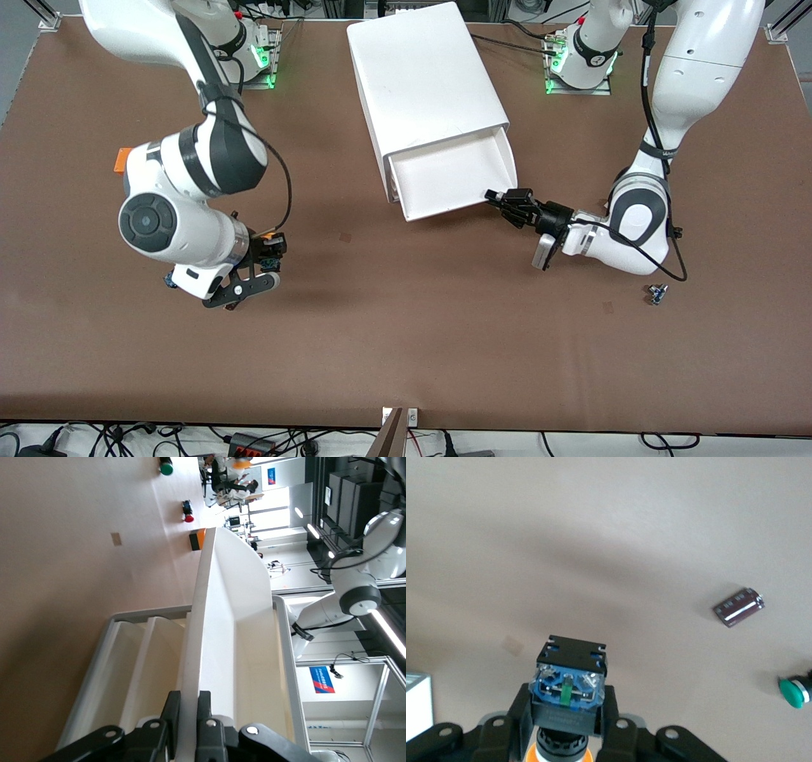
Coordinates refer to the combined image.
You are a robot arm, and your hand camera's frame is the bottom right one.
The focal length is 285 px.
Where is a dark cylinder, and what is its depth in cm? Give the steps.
Pixel: (739, 607)
Edge pixels: (732, 595), (745, 617)
Apparent span = √((745 - 732)² + (617 - 595)²) = 26 px
Actual span ≈ 3.2 cm
Distance from the camera = focal length × actual span / apparent span = 285 × 3.2 / 26 = 35.1 cm
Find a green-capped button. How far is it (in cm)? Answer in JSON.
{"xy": [799, 691], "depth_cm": 36.5}
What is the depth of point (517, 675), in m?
0.434
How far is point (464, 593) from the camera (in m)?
0.411
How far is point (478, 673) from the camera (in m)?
0.440
